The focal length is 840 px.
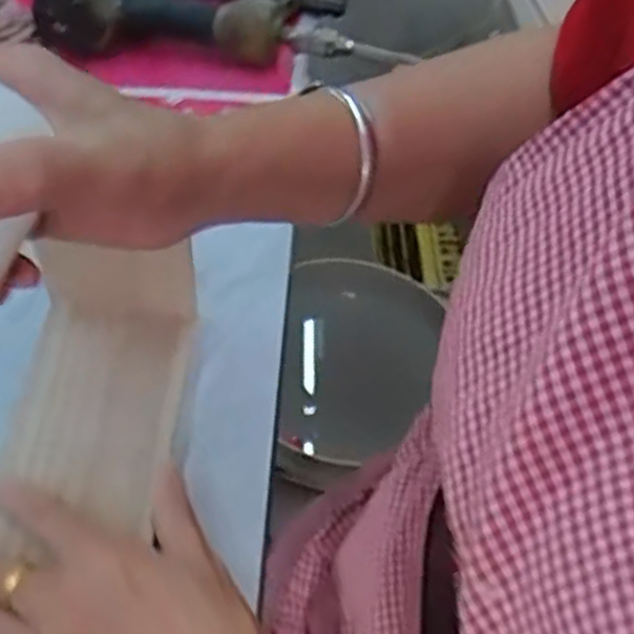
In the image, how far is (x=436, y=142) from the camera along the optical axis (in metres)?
0.370

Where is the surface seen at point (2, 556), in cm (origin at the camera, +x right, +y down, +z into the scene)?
(-14.6, 11.1, 39.0)

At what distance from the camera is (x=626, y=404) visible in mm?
225

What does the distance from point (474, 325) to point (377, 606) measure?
18.4cm

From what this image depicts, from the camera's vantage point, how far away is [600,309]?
225 millimetres

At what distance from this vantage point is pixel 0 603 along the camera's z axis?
36.2 centimetres

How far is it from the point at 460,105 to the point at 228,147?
0.393 ft

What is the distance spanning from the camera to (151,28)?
665mm

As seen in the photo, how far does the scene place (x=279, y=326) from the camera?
501mm

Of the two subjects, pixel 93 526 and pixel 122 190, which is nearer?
pixel 122 190

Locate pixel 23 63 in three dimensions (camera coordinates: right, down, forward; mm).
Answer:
(-104, -90, 282)

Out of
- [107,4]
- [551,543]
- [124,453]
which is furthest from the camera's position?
[107,4]

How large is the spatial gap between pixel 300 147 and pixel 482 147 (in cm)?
9.1

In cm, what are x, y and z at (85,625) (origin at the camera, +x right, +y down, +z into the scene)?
(-9.6, 12.6, 35.2)

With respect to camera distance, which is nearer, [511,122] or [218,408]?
[511,122]

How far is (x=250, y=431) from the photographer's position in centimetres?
46.1

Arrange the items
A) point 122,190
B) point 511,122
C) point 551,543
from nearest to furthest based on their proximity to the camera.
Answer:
point 551,543, point 122,190, point 511,122

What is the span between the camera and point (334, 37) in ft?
2.101

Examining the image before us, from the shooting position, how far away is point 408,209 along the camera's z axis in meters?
0.375

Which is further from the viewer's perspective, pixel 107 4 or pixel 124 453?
pixel 107 4

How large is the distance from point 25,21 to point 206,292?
0.344m

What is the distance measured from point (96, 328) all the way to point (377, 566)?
202 millimetres

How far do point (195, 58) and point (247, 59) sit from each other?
0.042 meters
